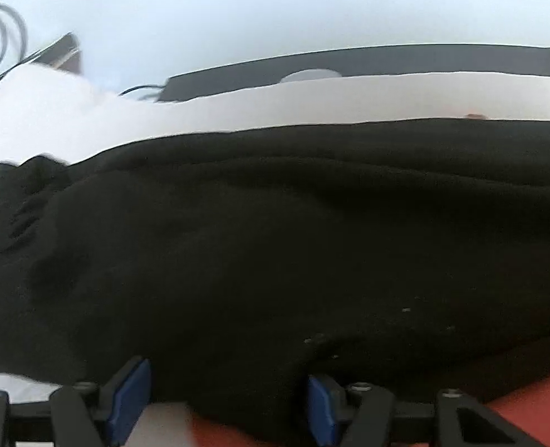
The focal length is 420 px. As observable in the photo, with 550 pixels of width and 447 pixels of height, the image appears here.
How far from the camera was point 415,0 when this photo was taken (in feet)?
1.247

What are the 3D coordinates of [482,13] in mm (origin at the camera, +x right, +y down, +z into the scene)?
(234, -235, 374)

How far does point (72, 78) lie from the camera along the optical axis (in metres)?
0.347

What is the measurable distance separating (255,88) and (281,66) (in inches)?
2.38

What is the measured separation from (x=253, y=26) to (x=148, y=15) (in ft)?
0.387

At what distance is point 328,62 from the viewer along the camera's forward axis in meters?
0.390

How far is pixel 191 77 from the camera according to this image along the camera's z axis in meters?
0.427

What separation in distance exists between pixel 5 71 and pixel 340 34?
0.432 meters

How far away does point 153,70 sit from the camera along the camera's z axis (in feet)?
1.490

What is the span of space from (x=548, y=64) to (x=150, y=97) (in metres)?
0.439

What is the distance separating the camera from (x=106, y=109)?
0.353 meters

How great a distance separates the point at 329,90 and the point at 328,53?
4.06 inches

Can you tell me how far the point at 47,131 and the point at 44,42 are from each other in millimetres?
211

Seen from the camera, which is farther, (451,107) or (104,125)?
(104,125)

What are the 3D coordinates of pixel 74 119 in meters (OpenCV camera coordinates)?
(-0.175, -0.098, 0.333)

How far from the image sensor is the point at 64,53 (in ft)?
1.362

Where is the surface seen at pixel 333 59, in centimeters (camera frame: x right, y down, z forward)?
(6.2, -16.4, 39.2)

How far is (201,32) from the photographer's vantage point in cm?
42.3

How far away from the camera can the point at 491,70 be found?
0.334 meters
